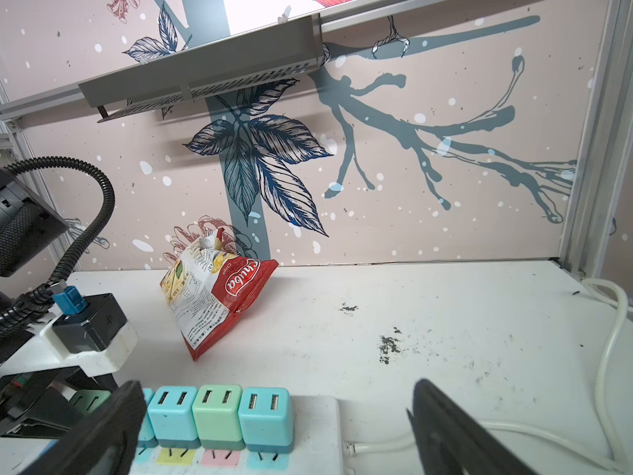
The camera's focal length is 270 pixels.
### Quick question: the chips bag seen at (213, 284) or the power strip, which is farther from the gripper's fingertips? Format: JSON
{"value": "chips bag"}

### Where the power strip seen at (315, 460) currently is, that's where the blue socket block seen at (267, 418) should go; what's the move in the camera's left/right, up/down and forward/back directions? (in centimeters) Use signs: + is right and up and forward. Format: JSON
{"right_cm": 3.8, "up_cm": -3.8, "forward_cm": 1.0}

